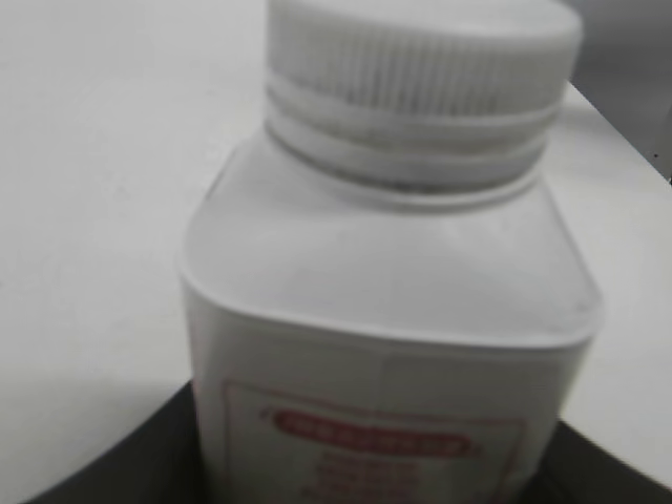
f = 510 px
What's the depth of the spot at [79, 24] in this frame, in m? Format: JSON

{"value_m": 0.41}

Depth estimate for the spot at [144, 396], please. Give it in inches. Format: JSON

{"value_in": 6}

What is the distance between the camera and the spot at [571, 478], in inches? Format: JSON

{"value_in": 3}

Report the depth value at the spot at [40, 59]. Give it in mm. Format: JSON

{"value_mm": 342}

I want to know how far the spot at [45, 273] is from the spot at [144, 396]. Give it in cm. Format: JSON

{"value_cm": 7}

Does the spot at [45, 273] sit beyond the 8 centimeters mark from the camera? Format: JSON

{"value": true}

